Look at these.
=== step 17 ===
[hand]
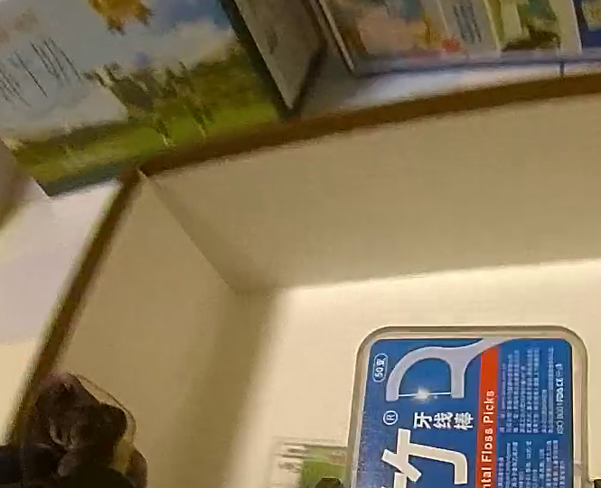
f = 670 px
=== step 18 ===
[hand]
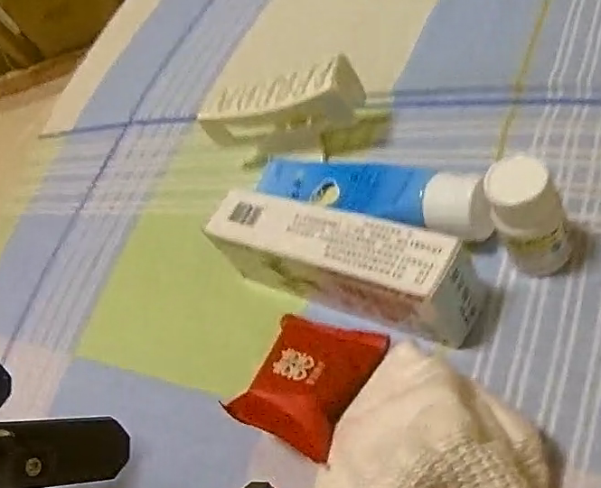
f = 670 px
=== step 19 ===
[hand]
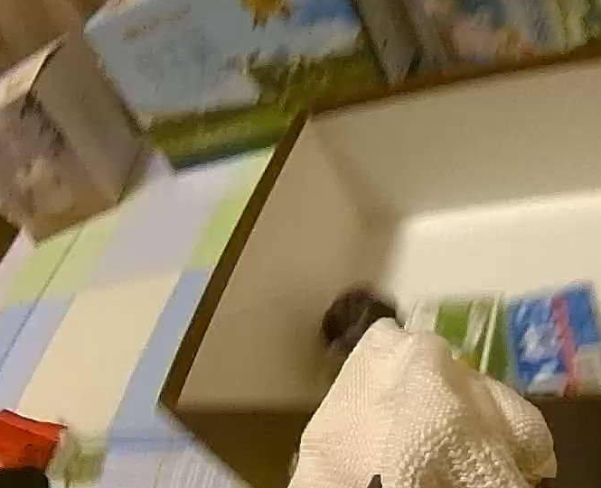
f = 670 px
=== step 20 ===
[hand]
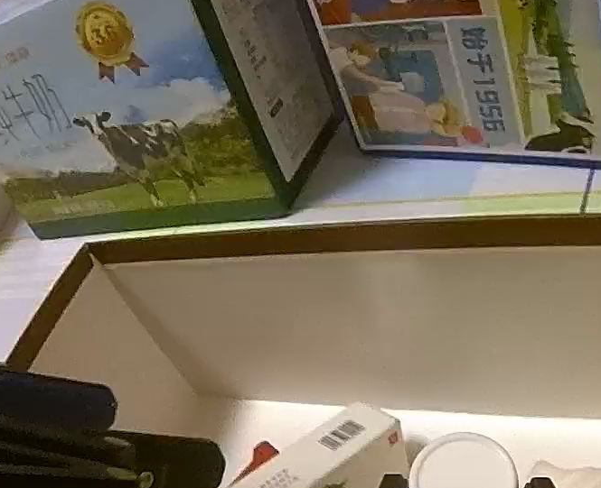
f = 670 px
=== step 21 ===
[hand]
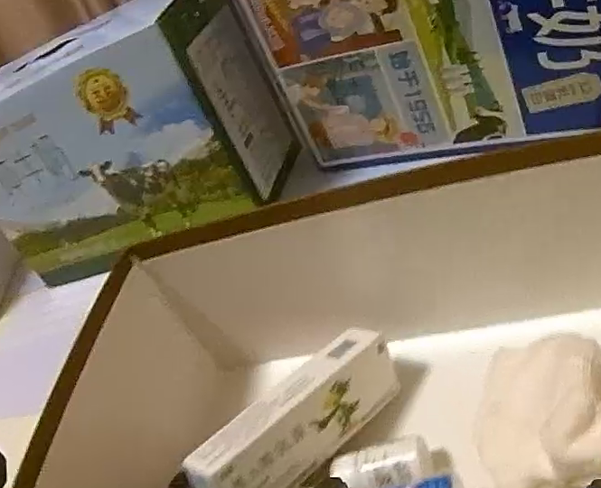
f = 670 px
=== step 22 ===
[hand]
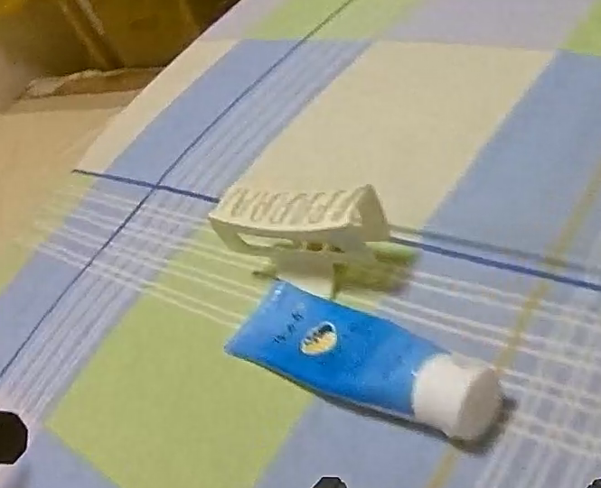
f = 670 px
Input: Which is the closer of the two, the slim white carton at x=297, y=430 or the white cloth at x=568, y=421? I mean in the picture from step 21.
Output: white cloth
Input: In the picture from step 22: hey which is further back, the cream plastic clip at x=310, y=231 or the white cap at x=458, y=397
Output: cream plastic clip
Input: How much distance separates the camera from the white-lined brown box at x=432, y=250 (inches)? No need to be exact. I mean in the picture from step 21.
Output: 14
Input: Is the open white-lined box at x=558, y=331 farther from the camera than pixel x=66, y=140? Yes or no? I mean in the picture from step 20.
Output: No
